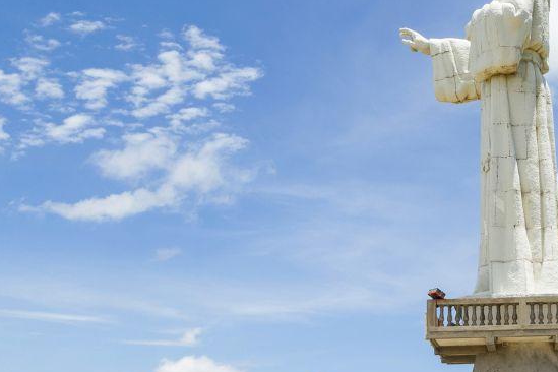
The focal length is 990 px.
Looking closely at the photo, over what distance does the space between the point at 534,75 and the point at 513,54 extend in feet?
4.56

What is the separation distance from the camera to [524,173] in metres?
30.1

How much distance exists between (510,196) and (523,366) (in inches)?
201

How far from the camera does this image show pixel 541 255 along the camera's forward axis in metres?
29.3

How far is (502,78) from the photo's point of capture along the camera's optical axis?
30.8 metres

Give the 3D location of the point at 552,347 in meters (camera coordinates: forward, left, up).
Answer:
(27.91, -7.68, -4.54)

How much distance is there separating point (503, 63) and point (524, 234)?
5210 mm

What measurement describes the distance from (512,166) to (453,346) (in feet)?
18.8

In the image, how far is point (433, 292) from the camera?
27921 mm

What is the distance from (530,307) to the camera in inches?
1070

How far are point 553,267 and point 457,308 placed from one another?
3502 mm

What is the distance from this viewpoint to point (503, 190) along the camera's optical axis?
2982cm

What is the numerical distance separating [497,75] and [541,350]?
8564mm

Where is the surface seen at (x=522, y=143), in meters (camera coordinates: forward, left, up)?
(30.24, -7.40, 1.27)

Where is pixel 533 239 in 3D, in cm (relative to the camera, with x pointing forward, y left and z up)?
(2951, -753, -159)

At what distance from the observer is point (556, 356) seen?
28.0 m

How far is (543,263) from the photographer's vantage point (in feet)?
95.8

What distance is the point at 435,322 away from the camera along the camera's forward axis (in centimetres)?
2770
